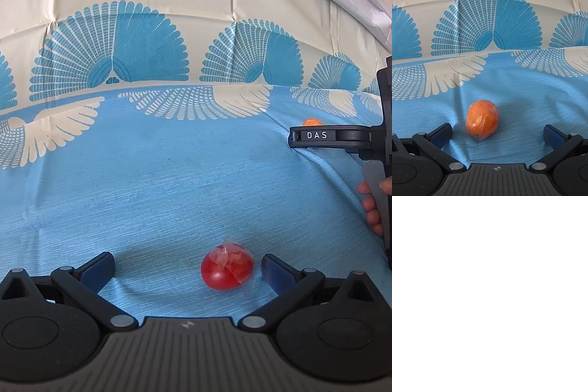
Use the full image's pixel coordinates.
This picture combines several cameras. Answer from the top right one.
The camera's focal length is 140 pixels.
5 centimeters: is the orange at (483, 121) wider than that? No.
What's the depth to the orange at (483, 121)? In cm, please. 13.0 centimeters.
